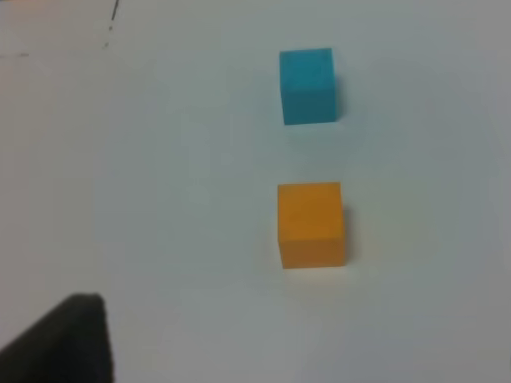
### Is the orange cube at (312, 225) located at the right of the gripper, in this picture?
yes

### Could you work out how far sideways the hand needs to shift to line up with the cyan-blue cube at (307, 85)? No need to be exact.
Just about 14 millimeters to the right.

### Report the distance the orange cube at (312, 225) lies ahead of the fingertips along the gripper's heading. No need to be exact.
The orange cube at (312, 225): 223 millimeters.

### What forward advance puts the fingertips level with the cyan-blue cube at (307, 85)? No need to be exact.
Estimated 323 millimeters.

